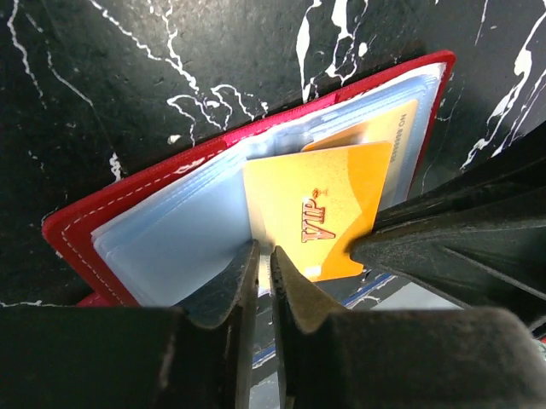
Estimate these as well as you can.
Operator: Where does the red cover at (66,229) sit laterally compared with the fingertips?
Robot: Left by 5.5 cm
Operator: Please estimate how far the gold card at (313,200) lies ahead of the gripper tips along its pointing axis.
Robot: 0.6 cm
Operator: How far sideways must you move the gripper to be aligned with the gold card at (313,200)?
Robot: Right by 2.0 cm
